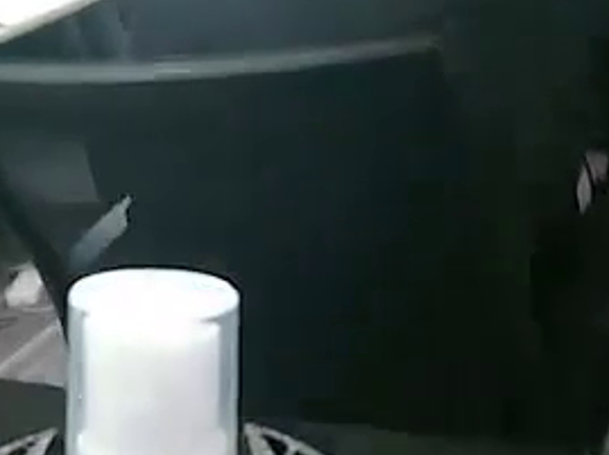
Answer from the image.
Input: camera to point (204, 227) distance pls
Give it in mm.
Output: 701 millimetres.
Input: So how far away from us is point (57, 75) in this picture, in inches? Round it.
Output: 27 inches.
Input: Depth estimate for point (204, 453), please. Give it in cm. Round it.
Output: 12 centimetres.
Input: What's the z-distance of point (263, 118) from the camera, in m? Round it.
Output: 0.64 metres.
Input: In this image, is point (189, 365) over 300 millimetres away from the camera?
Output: No.
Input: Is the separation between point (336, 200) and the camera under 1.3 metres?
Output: Yes.
